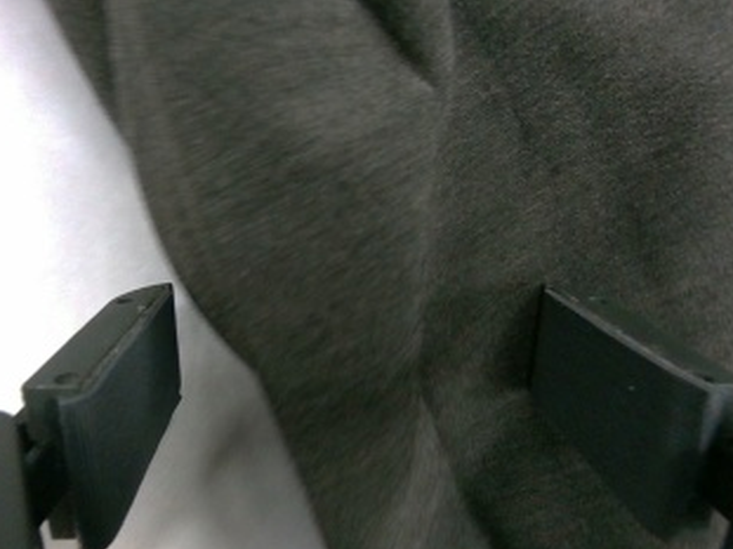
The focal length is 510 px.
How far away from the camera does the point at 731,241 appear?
10.6 centimetres

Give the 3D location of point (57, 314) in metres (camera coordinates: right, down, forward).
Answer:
(-0.070, 0.009, 0.108)

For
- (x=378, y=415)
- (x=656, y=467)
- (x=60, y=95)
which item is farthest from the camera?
(x=60, y=95)

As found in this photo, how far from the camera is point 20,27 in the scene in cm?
11.7

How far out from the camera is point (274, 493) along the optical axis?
127 millimetres

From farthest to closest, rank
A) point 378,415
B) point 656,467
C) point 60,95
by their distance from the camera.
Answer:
point 60,95, point 378,415, point 656,467

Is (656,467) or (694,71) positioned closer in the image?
(656,467)

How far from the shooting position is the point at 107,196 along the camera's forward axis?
0.120m

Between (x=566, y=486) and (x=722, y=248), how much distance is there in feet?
0.181

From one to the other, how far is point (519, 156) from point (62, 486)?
0.092m

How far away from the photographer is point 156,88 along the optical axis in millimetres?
84

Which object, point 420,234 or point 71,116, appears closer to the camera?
point 420,234

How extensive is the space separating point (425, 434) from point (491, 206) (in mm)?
45

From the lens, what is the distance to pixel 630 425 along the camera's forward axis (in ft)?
0.256

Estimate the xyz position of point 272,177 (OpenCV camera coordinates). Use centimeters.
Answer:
(-1.6, -1.6, 8.5)

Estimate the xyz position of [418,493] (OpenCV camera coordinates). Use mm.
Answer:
(10, 41, 98)

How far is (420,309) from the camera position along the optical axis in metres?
0.096

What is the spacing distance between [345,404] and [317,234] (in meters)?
0.031

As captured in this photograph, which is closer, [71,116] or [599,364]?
[599,364]

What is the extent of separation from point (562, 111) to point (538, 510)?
3.05 inches

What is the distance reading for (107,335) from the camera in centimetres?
7.1

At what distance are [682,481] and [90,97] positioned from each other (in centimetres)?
14.3

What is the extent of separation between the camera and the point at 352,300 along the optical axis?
0.089 metres
